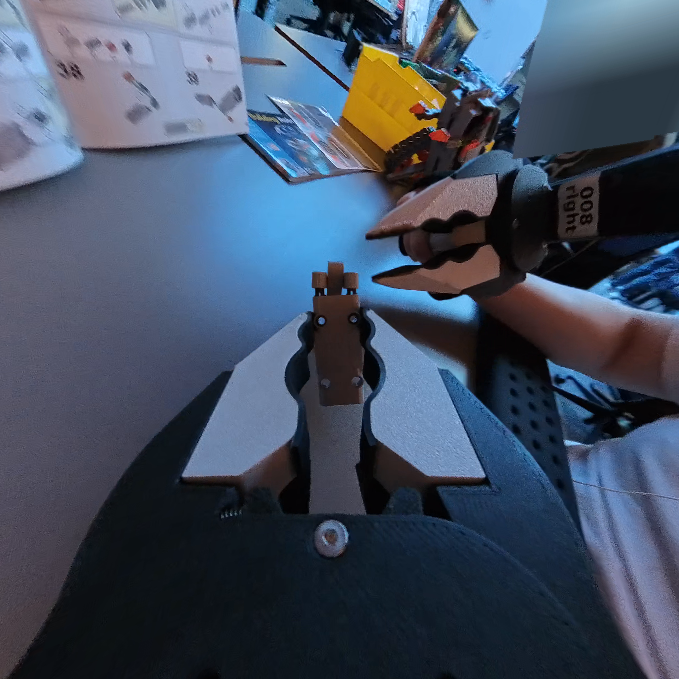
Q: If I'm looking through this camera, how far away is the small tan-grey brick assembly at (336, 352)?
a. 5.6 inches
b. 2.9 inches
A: a
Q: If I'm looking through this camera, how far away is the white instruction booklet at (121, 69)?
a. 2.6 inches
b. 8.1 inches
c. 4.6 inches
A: b
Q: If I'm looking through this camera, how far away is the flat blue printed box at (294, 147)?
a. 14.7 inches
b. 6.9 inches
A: a
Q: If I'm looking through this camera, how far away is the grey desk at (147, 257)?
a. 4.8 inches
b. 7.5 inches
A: b
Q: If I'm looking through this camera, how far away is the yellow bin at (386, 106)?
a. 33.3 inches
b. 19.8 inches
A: b
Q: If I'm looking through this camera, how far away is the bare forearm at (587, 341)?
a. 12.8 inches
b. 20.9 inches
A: a
